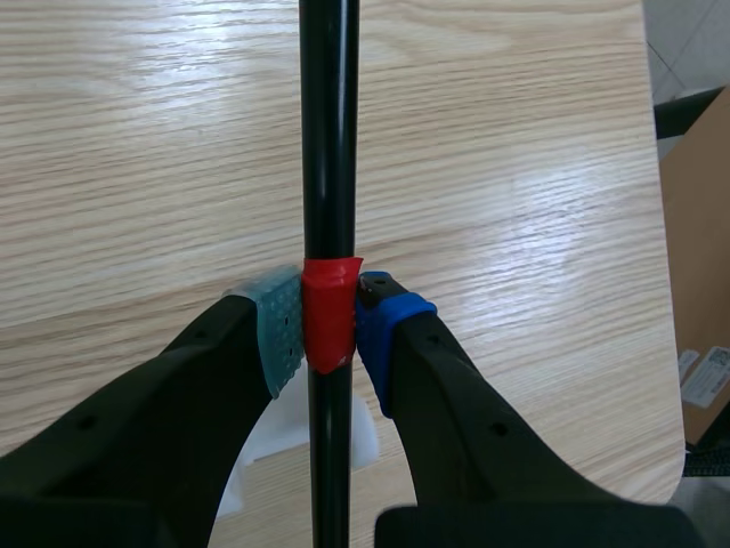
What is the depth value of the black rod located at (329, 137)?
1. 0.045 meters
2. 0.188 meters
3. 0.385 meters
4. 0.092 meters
4

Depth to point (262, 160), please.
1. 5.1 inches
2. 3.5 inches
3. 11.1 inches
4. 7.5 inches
4

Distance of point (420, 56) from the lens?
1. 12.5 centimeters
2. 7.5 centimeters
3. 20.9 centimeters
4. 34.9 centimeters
3

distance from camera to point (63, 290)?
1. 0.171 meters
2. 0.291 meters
1

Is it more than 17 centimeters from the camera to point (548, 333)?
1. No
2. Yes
2

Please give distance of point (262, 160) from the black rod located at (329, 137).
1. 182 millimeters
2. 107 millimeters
2

